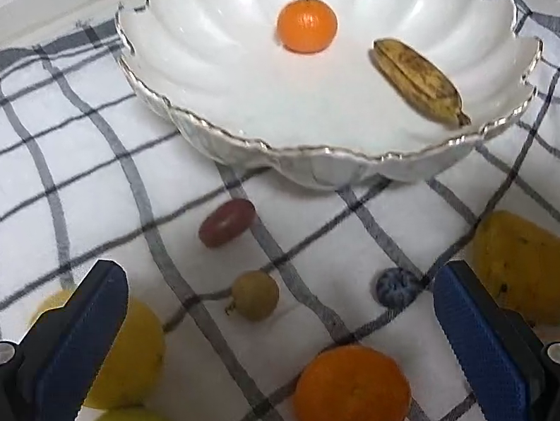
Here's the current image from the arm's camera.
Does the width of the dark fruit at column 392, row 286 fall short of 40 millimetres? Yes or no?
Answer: Yes
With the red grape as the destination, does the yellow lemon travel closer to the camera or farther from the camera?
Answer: Farther
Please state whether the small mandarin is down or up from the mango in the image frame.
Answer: Up
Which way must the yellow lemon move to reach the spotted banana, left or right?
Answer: Right
